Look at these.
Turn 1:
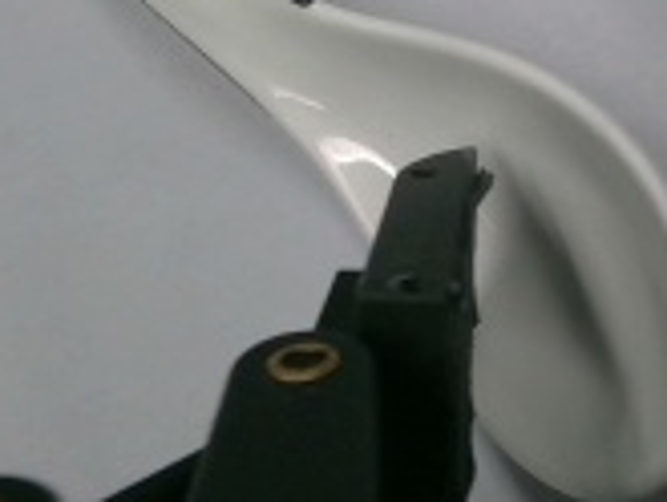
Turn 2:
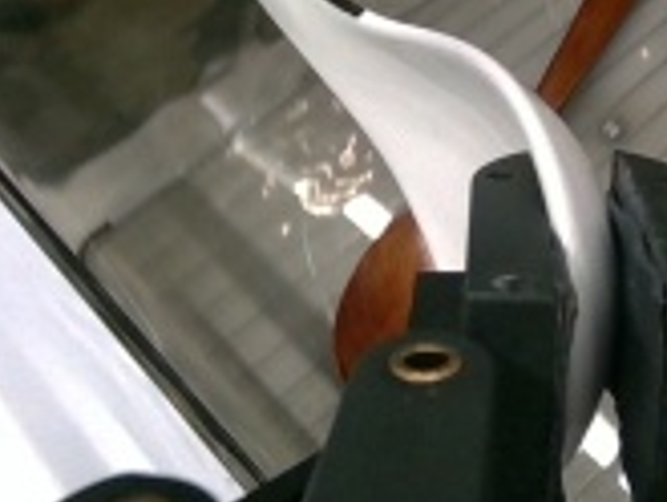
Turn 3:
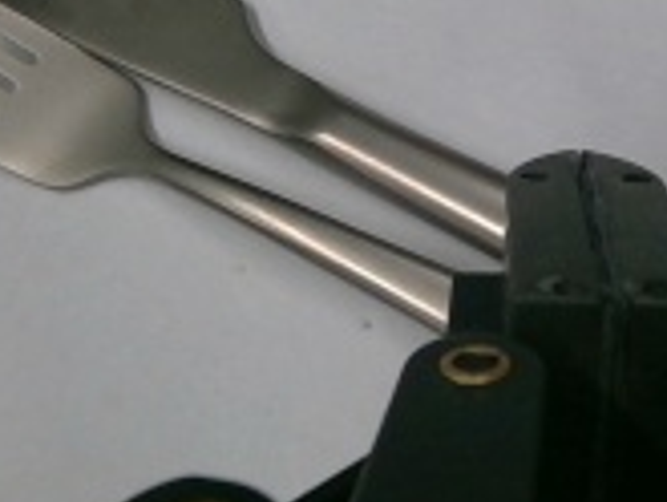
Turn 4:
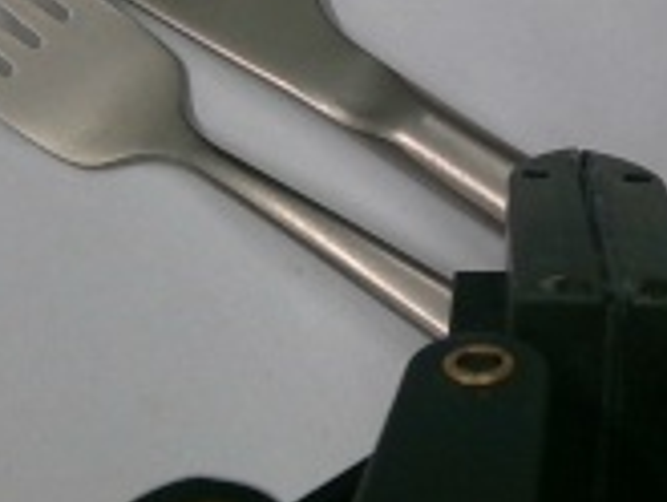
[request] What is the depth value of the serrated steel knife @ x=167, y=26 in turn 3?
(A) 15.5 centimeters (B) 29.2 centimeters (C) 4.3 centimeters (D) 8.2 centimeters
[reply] (A) 15.5 centimeters
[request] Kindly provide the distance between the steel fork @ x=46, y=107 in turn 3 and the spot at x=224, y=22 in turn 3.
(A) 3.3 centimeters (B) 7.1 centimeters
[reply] (A) 3.3 centimeters
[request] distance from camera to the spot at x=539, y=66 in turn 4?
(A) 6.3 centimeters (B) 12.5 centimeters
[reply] (B) 12.5 centimeters
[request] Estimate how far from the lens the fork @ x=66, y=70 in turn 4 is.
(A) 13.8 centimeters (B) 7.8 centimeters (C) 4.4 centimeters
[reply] (A) 13.8 centimeters
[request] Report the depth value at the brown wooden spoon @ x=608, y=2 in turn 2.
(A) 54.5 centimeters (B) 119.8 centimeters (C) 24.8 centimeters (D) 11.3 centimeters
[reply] (C) 24.8 centimeters
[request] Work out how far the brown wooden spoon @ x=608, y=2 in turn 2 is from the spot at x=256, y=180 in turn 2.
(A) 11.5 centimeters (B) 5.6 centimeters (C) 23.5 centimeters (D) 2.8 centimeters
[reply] (A) 11.5 centimeters
